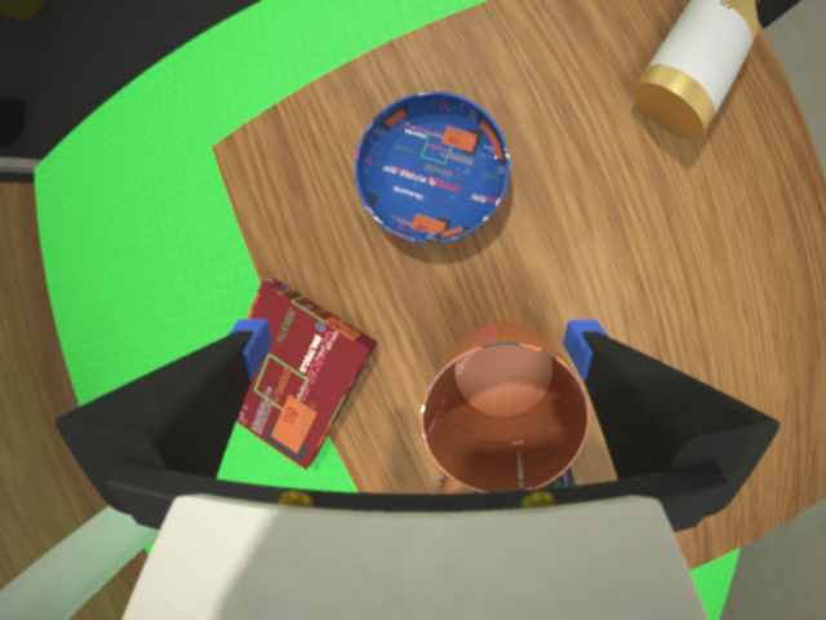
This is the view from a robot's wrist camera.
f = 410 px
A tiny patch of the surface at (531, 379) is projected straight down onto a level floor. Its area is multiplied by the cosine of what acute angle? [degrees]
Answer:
0 degrees
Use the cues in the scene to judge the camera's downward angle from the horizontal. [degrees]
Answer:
75 degrees
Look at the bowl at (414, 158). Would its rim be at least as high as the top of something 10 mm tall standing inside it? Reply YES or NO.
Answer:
YES
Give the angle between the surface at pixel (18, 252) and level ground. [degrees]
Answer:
90 degrees
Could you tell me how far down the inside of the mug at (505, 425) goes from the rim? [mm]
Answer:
76 mm
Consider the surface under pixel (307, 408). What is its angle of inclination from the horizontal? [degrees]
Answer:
0 degrees
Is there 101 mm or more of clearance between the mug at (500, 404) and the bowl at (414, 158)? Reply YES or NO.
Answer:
NO
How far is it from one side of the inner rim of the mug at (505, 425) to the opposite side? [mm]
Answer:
73 mm
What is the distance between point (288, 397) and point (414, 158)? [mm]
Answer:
171 mm
